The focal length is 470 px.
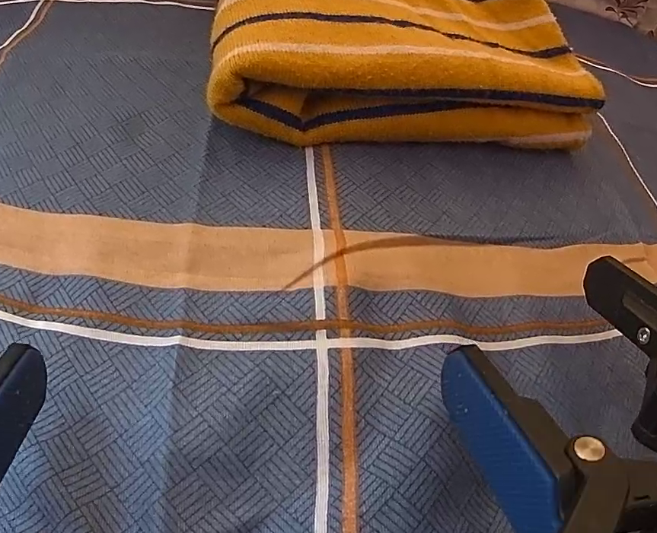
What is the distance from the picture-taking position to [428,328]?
14.8cm

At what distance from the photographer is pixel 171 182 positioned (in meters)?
0.165

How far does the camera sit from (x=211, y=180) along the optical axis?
170 millimetres

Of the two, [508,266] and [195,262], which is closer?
[195,262]

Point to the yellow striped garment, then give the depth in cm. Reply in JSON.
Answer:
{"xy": [393, 33], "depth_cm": 18.3}

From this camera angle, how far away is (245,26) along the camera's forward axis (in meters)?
0.169

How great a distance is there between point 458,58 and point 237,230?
121 millimetres

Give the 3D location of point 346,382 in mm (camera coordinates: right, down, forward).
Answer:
(6, 33, 132)

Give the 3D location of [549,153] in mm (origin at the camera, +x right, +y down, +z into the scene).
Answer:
(123, -57, 231)

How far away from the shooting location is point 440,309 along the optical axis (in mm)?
155

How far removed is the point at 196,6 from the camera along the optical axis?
257mm

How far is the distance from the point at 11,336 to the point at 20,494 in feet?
0.161

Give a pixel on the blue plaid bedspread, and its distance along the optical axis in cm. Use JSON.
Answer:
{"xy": [96, 170], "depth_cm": 16.2}

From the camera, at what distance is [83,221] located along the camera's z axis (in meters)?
0.146

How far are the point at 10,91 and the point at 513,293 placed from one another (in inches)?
9.68

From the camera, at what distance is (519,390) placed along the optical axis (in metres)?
0.144

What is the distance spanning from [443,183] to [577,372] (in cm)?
9.8

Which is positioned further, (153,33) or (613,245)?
(153,33)
